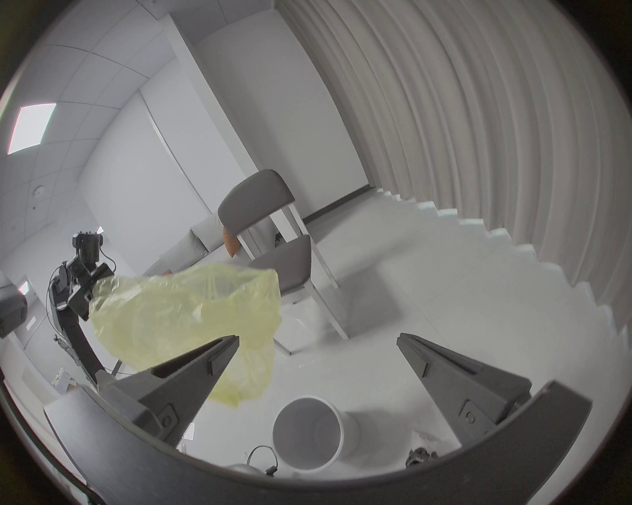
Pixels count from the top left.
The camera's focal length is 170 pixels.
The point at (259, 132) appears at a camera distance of 1.68 m.
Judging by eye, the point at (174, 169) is 1.65 m from the camera.
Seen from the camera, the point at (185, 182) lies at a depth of 1.75 m.
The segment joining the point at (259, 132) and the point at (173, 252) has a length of 1.83 m.
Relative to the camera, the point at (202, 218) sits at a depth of 2.01 m.
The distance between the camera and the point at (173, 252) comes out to 1.81 m.
